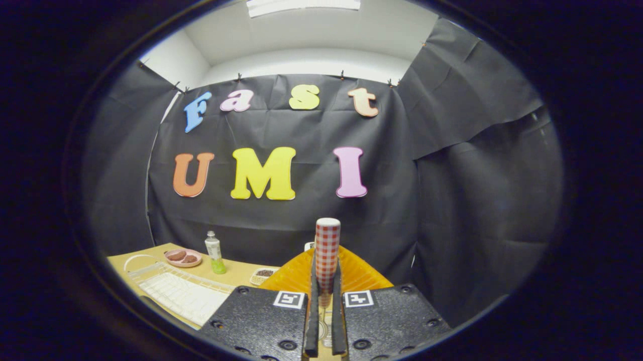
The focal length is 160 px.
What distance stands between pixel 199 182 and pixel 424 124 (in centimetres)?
131.5

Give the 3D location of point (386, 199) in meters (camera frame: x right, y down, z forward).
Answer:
(0.329, 0.093, 0.838)

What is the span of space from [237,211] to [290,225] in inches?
11.21

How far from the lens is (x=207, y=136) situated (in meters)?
0.737

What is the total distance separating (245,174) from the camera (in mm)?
762

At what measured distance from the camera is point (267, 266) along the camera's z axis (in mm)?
653

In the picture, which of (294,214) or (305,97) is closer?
(294,214)

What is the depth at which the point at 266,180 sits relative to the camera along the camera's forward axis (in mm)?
776

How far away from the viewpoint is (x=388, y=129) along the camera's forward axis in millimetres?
899

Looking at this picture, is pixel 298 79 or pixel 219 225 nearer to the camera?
pixel 219 225

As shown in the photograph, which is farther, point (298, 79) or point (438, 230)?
point (298, 79)

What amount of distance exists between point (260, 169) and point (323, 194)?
0.354 meters

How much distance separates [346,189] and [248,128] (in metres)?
0.677

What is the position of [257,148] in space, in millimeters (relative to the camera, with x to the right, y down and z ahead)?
(-364, -219, 791)

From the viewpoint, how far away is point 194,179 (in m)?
0.690

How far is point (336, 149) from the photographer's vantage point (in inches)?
33.56

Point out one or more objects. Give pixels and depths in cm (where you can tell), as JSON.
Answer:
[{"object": "orange ribbed plate", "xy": [356, 273]}, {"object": "white dish rack", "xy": [176, 291]}, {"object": "spoon", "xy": [327, 253]}, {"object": "pink dish", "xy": [182, 257]}, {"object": "small white basket", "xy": [263, 275], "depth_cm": 50.7}, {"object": "tan table", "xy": [236, 273], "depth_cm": 48.5}]

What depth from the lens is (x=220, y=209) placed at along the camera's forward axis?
70.5 cm
